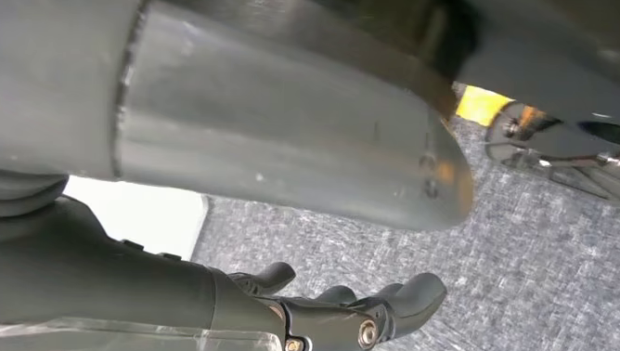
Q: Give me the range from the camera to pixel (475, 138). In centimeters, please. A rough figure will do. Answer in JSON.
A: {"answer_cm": 78}
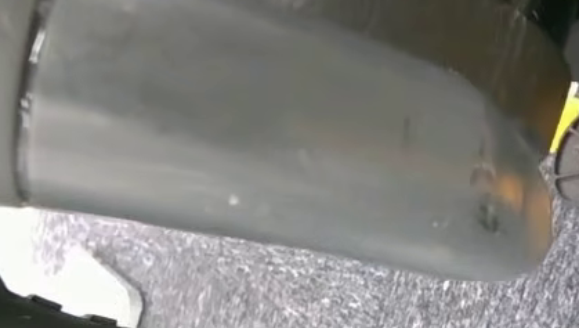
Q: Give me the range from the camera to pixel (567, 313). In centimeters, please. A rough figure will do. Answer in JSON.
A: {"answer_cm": 71}
